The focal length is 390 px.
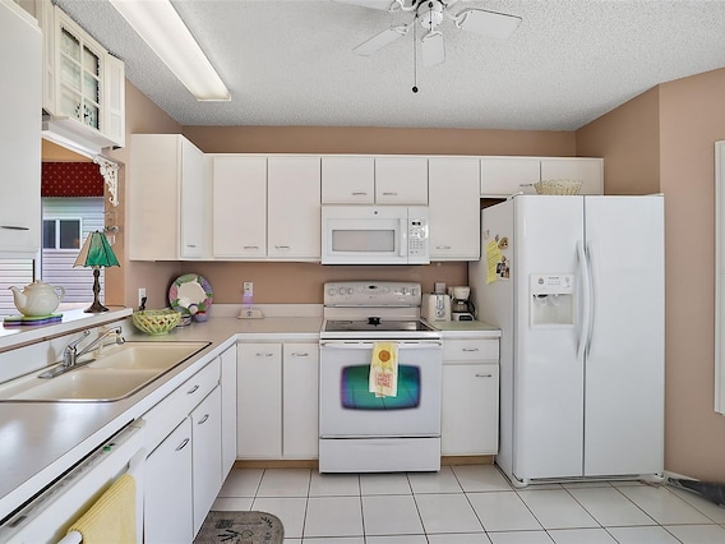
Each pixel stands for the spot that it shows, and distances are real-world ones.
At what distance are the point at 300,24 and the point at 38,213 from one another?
1394 mm

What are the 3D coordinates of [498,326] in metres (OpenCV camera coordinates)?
(0.93, 0.37, 2.65)

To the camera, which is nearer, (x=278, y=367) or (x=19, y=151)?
(x=19, y=151)

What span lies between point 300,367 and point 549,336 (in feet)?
5.17

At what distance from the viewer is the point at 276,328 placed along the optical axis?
266cm

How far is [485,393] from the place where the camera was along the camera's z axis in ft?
8.55

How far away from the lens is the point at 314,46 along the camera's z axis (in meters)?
2.03

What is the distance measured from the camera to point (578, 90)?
255 cm

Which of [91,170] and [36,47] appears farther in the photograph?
[91,170]

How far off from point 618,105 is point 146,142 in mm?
3249

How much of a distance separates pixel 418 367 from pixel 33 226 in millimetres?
2058

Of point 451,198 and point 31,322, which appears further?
point 451,198

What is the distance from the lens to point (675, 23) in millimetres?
1867

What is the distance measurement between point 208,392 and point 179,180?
4.39ft

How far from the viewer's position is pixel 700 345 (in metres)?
2.40

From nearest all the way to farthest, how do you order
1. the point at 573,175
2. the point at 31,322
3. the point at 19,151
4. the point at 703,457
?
the point at 19,151 → the point at 31,322 → the point at 703,457 → the point at 573,175

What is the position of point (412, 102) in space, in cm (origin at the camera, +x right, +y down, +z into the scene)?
(36, -120, 273)

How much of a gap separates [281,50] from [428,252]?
1601 millimetres

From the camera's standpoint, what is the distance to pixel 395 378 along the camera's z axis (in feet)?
7.97

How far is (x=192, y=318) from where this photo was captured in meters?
2.93

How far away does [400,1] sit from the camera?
1416 mm

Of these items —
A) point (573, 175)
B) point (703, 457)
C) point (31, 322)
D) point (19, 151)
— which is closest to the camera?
point (19, 151)

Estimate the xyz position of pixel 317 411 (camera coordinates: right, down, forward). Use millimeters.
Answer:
(-299, 919, 2527)
